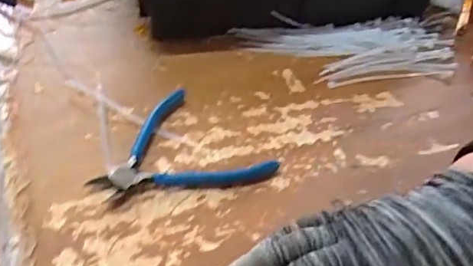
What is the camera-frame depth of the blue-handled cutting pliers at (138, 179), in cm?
43.4
